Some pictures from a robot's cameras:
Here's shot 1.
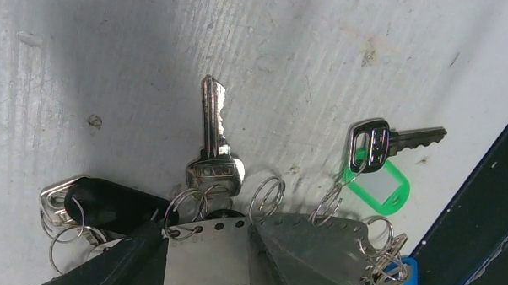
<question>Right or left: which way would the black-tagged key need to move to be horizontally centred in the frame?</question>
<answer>right</answer>
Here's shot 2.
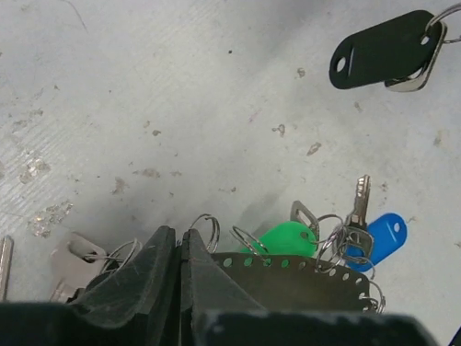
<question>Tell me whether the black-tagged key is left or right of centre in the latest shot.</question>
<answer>right</answer>
